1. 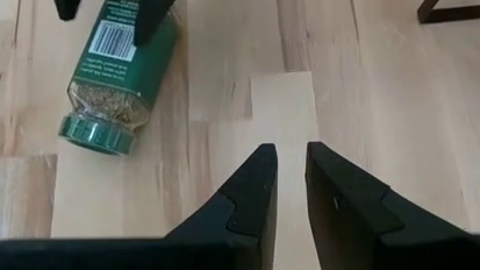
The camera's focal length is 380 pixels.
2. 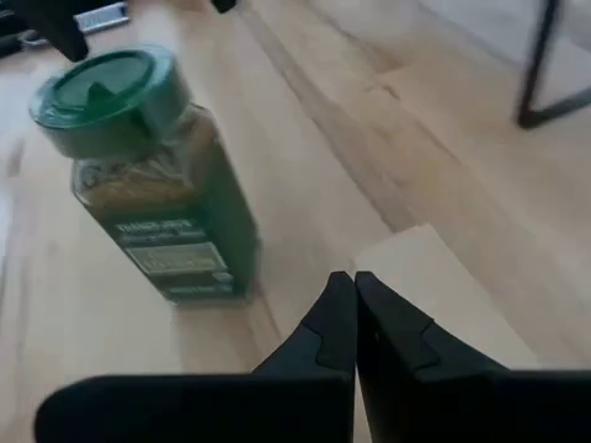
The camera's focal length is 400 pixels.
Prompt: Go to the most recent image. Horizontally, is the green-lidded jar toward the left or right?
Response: Left

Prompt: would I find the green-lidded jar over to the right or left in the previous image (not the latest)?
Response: Left

